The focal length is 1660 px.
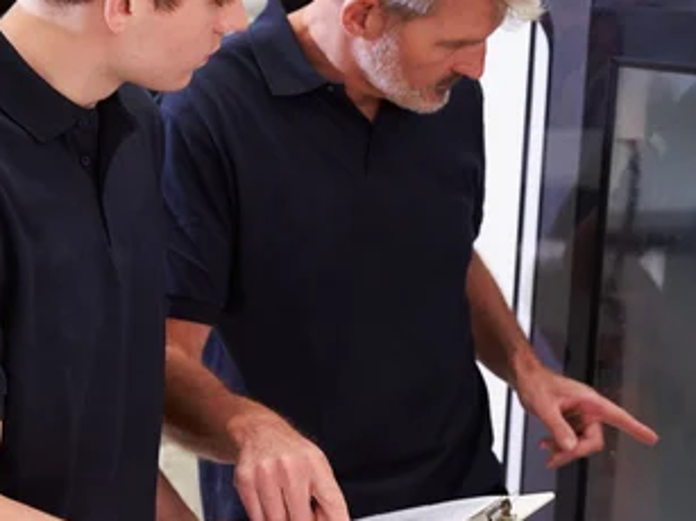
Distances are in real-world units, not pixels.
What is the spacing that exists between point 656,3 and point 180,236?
0.62 meters

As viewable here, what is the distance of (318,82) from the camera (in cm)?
188

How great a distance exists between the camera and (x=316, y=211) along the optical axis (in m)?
1.86

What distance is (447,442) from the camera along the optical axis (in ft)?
6.42

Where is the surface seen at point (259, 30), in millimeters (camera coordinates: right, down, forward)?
(-102, -265, 1923)

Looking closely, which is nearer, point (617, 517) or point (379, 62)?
point (379, 62)

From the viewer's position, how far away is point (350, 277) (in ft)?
6.14

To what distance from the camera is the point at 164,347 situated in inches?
62.0

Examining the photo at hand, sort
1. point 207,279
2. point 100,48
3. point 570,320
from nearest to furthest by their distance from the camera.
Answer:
point 100,48 → point 207,279 → point 570,320

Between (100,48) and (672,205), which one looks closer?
(100,48)

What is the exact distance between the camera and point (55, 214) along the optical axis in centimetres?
141

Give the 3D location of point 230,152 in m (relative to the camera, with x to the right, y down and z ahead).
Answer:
(-0.13, -0.12, 1.86)

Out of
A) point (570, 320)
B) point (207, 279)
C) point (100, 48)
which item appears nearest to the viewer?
point (100, 48)

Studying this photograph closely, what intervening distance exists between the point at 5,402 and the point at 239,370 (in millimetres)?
566

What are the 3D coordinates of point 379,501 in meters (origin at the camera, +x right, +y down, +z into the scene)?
(0.04, 0.28, 1.91)

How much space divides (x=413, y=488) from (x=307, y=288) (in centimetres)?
27

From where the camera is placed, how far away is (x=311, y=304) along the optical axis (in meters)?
1.87

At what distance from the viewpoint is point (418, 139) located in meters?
1.93

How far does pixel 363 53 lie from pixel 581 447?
56cm

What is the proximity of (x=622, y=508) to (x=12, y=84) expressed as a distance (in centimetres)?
110

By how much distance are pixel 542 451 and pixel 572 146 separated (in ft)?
1.42

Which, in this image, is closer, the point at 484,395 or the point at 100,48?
the point at 100,48

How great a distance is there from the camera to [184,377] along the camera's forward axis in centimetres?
177
